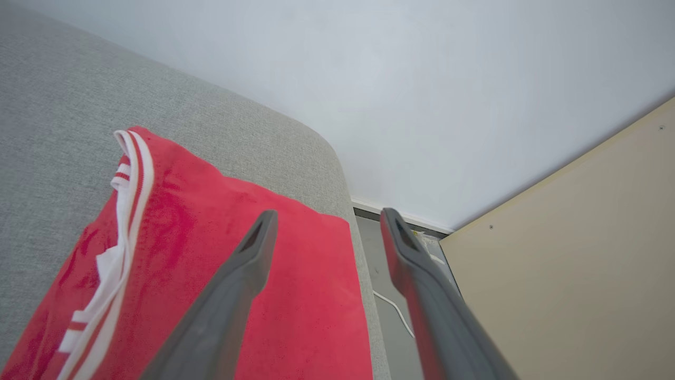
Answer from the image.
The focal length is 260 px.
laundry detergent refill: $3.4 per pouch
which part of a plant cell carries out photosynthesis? the chloroplast
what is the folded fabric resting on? it's resting on a grey, cloth-like surface with a rounded corner.
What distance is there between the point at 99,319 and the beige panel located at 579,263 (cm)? 90.8 cm
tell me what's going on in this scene a gripper with two dark fingers is reaching toward a folded red piece of fabric with white striped trim. the fabric is lying on a grey, textured surface with a rounded corner. behind it there's a plain pale wall, and a beige panel stands off to the right.
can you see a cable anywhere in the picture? yes, there's a thin white cable down in the gap on the right.
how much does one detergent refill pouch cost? $3.4 per pouch
